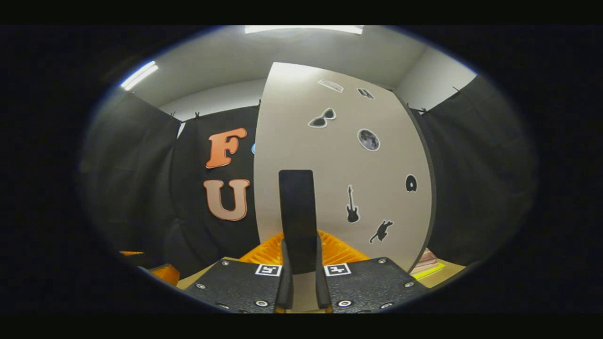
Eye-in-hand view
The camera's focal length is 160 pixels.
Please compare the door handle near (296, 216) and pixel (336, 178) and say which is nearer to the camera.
door handle near (296, 216)
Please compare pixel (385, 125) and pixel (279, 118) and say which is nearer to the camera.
pixel (279, 118)
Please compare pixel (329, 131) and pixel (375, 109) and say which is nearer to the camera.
pixel (329, 131)
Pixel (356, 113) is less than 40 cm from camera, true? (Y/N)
Y.
